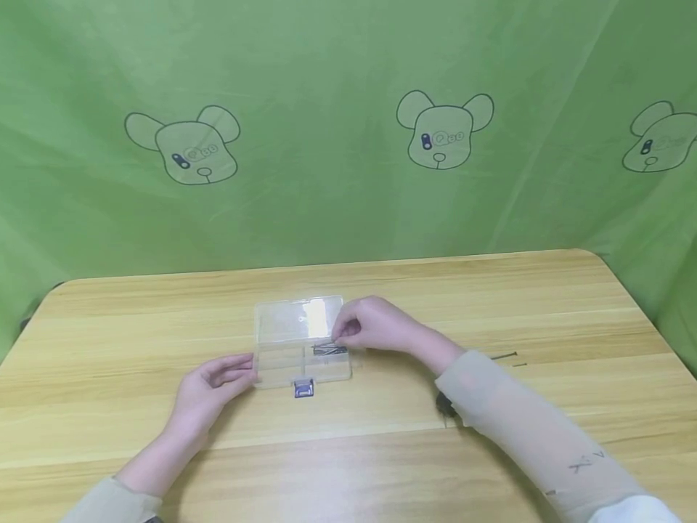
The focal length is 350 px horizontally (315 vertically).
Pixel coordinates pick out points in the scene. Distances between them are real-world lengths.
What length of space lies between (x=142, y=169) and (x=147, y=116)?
3.39 inches

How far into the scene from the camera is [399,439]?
17.49 inches

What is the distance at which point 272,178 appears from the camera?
0.499m

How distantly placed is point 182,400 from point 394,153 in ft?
1.425

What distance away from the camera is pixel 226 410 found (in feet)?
1.566

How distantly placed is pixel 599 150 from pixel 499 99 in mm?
196

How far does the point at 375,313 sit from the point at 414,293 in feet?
0.548

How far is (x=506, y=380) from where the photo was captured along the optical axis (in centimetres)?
36.0

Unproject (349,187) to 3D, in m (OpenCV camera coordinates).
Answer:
(0.002, -0.121, 0.516)

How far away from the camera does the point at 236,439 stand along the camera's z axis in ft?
1.485

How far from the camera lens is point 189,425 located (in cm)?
40.3

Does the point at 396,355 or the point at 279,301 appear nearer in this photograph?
the point at 396,355

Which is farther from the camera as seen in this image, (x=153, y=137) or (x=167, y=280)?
(x=167, y=280)

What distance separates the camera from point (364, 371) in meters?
0.513

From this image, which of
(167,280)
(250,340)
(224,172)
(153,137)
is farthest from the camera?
(167,280)

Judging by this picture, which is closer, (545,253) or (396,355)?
(396,355)

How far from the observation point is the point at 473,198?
54.4 cm

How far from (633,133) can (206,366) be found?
67.4 centimetres

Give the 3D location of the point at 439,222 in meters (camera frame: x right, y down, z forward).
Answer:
(0.155, -0.074, 0.584)

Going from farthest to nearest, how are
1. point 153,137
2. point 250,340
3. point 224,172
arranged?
point 250,340
point 224,172
point 153,137

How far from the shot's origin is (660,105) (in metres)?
0.429

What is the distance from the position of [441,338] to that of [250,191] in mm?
346

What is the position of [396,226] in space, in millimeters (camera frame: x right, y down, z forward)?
(81, -66, 583)
